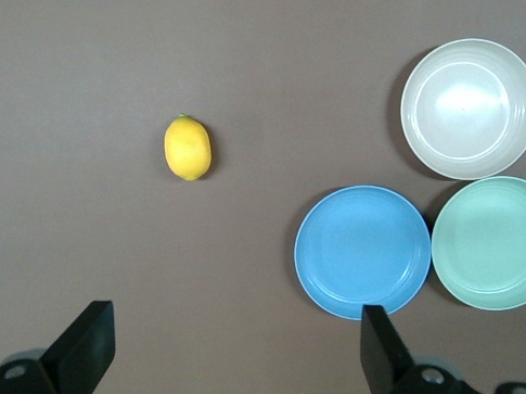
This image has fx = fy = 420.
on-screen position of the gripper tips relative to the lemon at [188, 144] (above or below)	below
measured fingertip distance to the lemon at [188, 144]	42 cm
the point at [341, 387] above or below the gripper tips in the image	below
